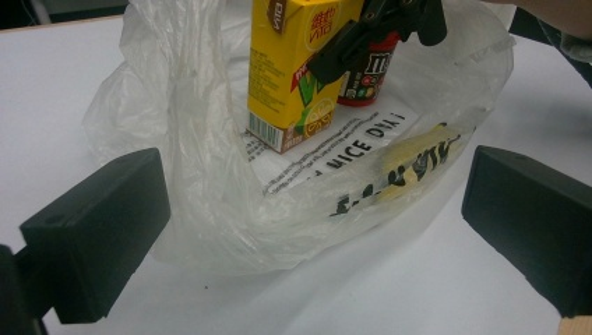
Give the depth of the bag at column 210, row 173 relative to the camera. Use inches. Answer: 6
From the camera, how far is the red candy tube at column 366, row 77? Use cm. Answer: 28
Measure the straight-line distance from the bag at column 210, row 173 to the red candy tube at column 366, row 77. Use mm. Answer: 190
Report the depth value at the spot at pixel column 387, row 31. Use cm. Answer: 22
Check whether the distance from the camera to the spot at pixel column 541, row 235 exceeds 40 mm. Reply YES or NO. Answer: YES
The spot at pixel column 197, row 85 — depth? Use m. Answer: 0.16
